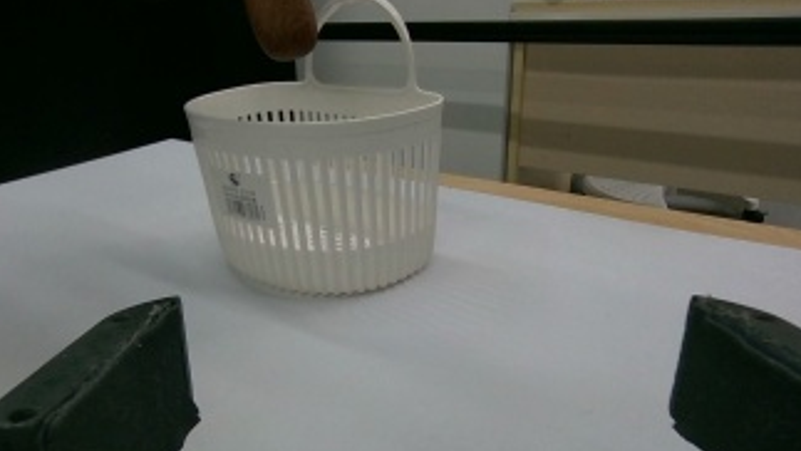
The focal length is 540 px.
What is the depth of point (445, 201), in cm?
44.6
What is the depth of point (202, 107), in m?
0.34
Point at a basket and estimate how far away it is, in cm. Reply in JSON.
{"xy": [318, 199], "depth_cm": 28.4}
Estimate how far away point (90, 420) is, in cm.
6.5
